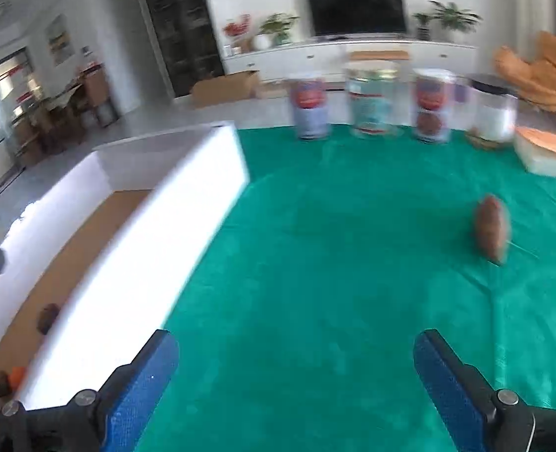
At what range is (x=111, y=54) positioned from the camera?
328.7 cm

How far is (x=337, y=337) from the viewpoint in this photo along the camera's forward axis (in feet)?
0.74

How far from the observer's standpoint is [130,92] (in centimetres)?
377.5

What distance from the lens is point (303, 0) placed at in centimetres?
228.3

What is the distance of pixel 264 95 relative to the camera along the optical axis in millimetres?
2573

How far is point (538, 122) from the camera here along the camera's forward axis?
146.4 centimetres

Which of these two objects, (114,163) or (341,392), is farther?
(114,163)

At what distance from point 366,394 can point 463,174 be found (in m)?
0.32

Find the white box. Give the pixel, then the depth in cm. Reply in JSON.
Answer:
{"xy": [171, 224], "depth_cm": 30.3}

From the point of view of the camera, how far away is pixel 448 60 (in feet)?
6.73

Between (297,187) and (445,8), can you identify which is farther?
(445,8)

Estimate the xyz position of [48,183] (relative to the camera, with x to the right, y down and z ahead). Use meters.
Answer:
(-2.523, -0.512, 2.633)

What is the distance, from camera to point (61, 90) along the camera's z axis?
11.913 feet

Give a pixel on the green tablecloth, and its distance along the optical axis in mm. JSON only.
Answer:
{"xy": [339, 304], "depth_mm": 250}

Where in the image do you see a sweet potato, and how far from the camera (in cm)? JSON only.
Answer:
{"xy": [492, 228], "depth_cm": 24.2}

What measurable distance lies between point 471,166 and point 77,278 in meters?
0.58

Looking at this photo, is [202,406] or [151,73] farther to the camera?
[151,73]

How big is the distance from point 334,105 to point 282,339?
2184mm

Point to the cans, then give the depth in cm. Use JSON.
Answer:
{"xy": [369, 108], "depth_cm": 45.1}

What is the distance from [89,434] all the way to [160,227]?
0.831ft

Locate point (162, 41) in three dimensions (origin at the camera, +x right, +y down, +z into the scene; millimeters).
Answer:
(-1322, -2089, 2816)
